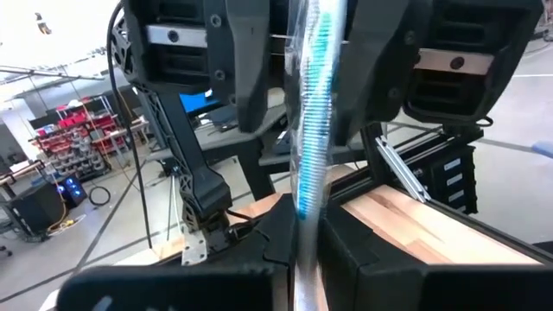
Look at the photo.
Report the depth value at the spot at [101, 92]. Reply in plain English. 465.3 cm from the camera.
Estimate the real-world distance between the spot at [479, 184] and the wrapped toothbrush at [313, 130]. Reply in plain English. Best guess: 214.0 cm.
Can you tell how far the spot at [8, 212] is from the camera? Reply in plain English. About 342.1 cm.
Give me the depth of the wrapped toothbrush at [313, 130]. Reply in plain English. It's 8.3 cm away.
